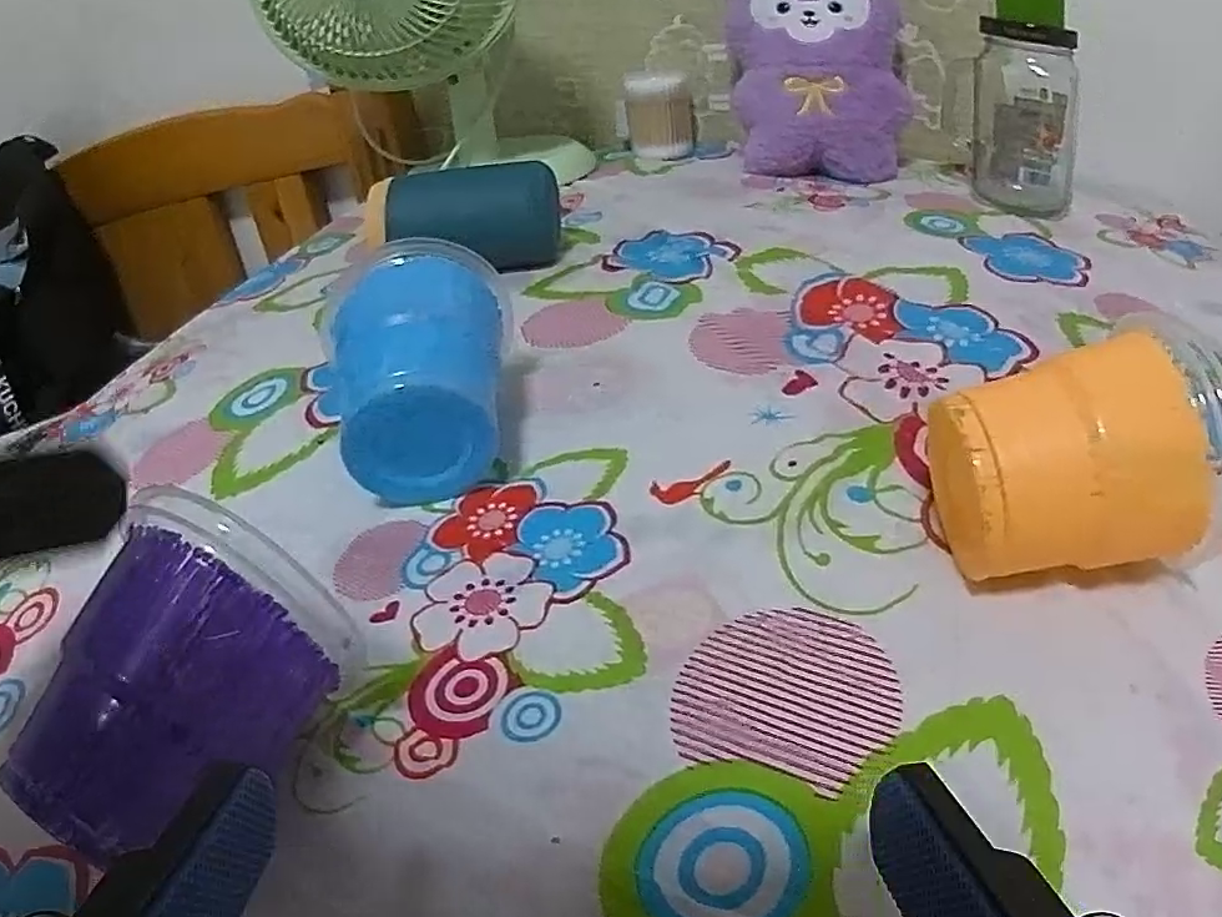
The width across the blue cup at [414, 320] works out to 0.06m.
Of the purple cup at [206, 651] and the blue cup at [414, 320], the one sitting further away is the blue cup.
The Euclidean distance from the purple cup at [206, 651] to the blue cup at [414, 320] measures 0.14m.
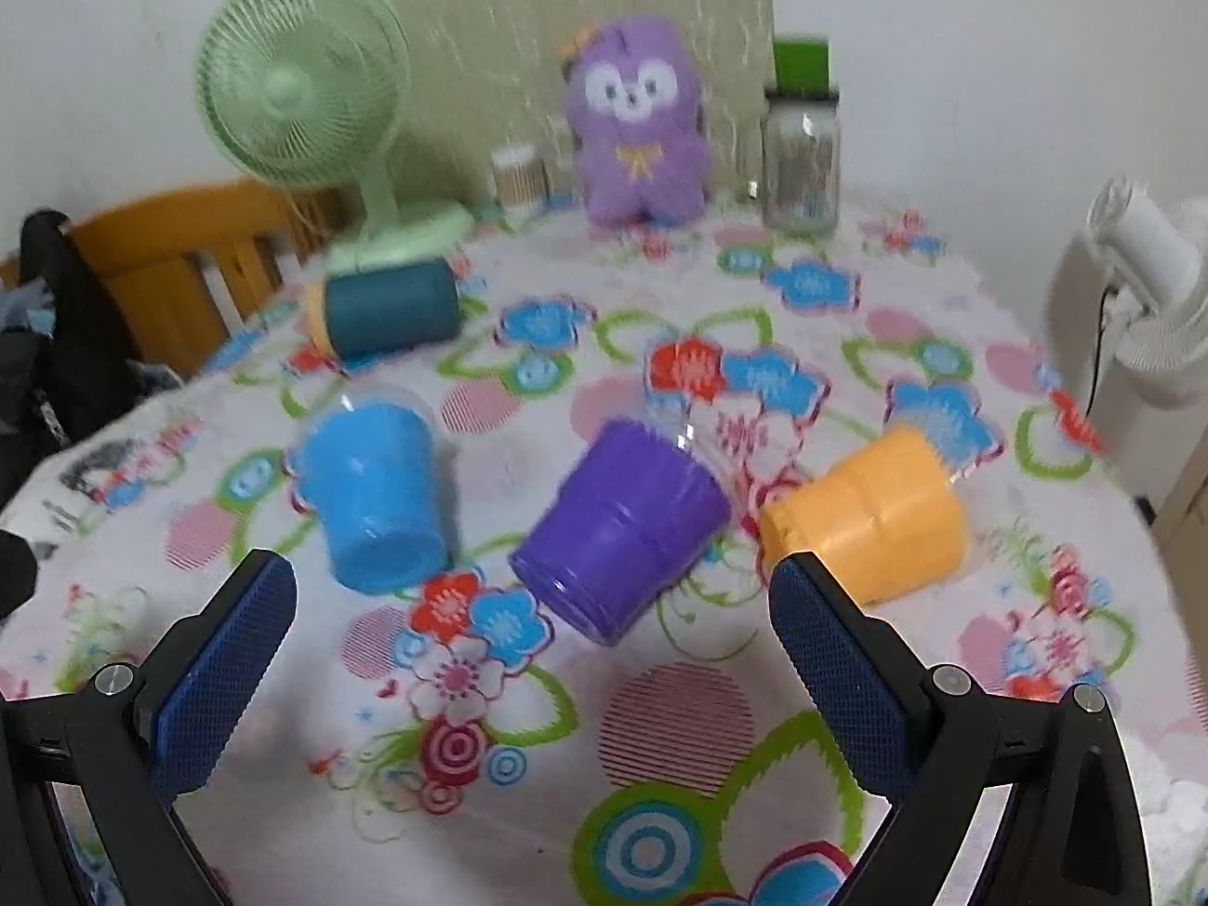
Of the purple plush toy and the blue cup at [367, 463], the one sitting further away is the purple plush toy.
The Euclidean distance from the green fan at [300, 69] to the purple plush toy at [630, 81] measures 0.31m.
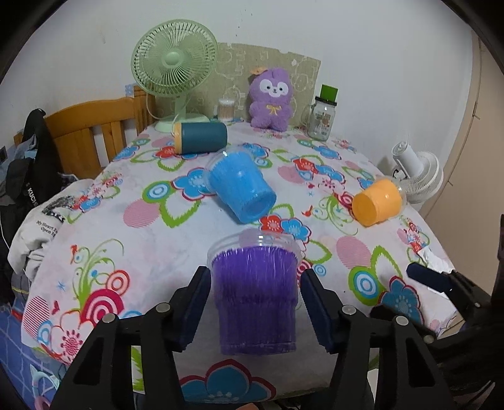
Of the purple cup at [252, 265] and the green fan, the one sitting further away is the green fan.
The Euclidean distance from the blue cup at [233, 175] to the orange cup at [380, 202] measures 0.21m.
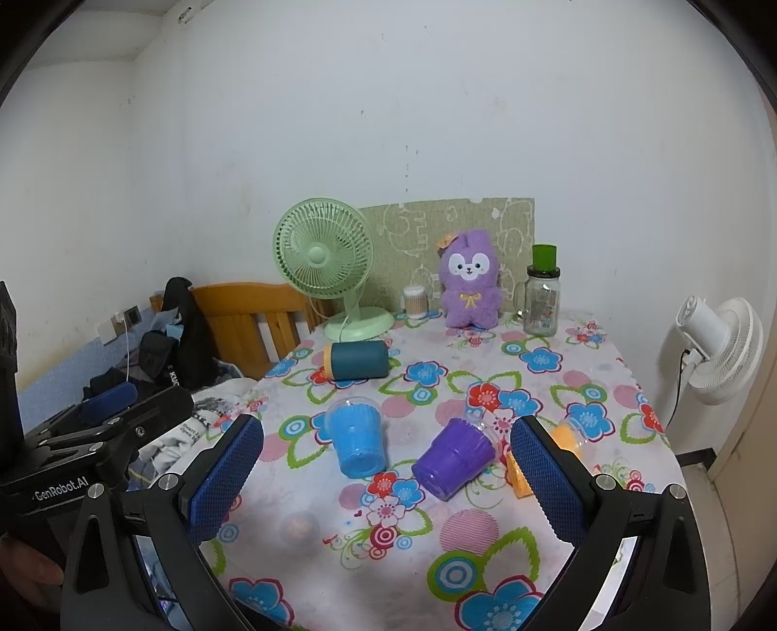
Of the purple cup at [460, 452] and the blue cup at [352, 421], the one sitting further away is the blue cup.
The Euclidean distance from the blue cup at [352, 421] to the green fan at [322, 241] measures 0.37m.
